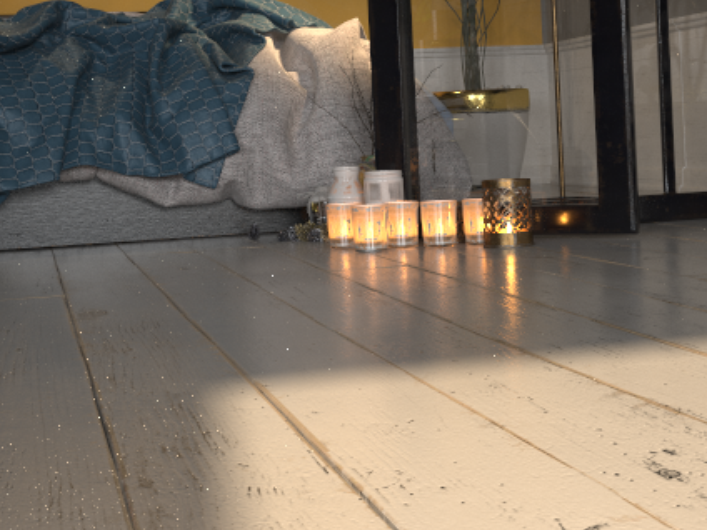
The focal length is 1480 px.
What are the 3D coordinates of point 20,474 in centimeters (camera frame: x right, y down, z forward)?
(-26, 16, 119)

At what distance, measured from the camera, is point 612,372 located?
1488mm

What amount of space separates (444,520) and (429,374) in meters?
0.58

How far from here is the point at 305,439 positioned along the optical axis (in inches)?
49.9

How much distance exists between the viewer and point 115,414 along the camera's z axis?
142cm

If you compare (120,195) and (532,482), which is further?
(120,195)

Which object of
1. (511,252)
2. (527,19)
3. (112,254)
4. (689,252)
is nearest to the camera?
(689,252)

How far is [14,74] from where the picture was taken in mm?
3714

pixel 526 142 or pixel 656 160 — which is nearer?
pixel 526 142

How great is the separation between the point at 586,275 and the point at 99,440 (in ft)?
4.17

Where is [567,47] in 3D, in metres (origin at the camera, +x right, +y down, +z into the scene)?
(0.46, -0.47, 3.15)

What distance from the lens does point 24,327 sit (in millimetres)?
2137

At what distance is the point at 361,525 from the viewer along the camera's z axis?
3.17 ft

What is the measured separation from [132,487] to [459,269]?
62.5 inches

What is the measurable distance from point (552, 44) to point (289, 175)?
843 millimetres

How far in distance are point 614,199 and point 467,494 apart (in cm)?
216

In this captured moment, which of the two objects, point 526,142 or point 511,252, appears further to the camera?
point 526,142

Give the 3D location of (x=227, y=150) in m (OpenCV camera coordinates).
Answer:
(-0.31, -0.28, 3.65)

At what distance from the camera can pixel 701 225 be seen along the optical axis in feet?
11.1

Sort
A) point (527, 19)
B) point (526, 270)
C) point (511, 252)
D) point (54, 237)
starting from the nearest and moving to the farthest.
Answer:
point (526, 270)
point (511, 252)
point (527, 19)
point (54, 237)

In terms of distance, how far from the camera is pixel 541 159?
3213 millimetres

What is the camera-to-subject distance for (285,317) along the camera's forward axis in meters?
2.09

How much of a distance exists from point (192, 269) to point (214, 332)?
0.98 metres
